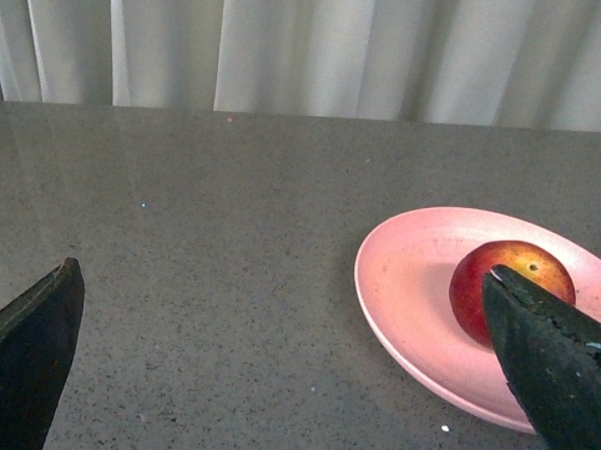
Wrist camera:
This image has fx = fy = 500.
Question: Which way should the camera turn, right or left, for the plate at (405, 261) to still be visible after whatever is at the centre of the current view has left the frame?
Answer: right

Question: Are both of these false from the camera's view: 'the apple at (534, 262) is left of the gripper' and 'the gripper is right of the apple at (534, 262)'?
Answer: yes

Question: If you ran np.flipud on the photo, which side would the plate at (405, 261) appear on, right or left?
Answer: right

